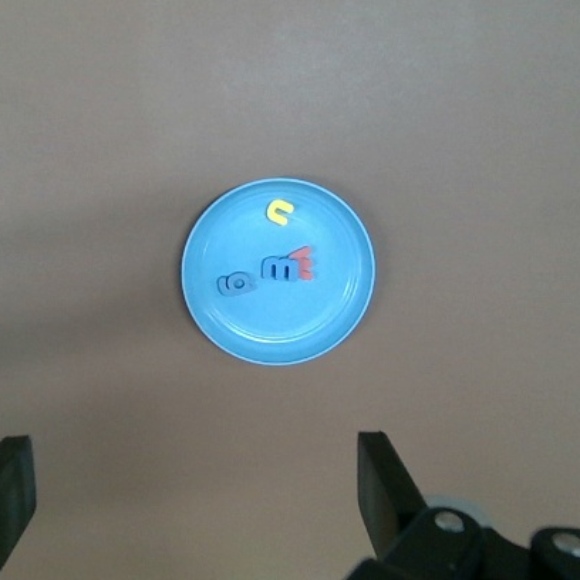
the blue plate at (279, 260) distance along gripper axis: 16.4 in.
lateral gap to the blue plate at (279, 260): Right: 2.5 in.
